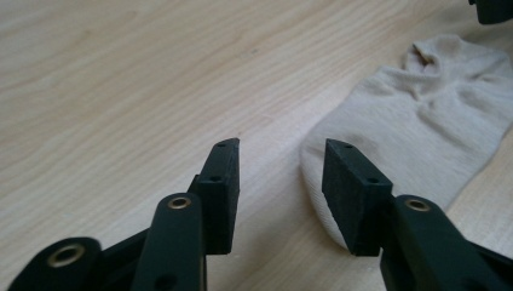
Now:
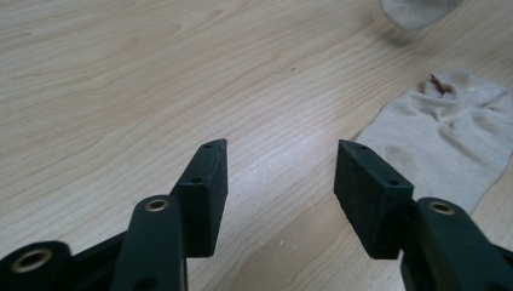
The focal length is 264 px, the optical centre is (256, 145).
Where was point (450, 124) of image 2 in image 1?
[430, 103]
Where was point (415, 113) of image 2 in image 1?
[390, 92]
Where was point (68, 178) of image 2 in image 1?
[4, 191]
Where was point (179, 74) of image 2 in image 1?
[130, 67]
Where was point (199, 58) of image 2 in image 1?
[153, 48]
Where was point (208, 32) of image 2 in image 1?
[166, 16]
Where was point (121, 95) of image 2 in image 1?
[68, 95]
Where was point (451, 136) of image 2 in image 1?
[431, 117]
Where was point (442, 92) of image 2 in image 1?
[424, 65]
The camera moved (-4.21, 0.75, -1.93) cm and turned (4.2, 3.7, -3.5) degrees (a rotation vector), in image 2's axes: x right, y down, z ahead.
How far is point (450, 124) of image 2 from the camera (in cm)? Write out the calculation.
Match in image 1: (430, 103)
Lens distortion: small
Corrected for the turn = (430, 103) rotated by (-4.2, -3.7, 3.5) degrees = (407, 134)
Shift in x = 407 - 450 = -43 px
Pixels from centre = 407 - 256 = 151 px
Depth = (focal length * move right - pixels from centre * move ahead) / shift = (264 * (-4.21) - 151 * (-1.93)) / (-43) = (-1111.44 - (-291.43)) / (-43) = -820.01 / (-43) = 19.1 cm
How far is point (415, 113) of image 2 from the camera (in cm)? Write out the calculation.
Match in image 1: (390, 92)
Lens distortion: small
Corrected for the turn = (390, 92) rotated by (-4.2, -3.7, 3.5) degrees = (370, 121)
Shift in x = 370 - 415 = -45 px
Pixels from centre = 370 - 256 = 114 px
Depth = (focal length * move right - pixels from centre * move ahead) / shift = (264 * (-4.21) - 114 * (-1.93)) / (-45) = (-1111.44 - (-220.02)) / (-45) = -891.42 / (-45) = 19.8 cm
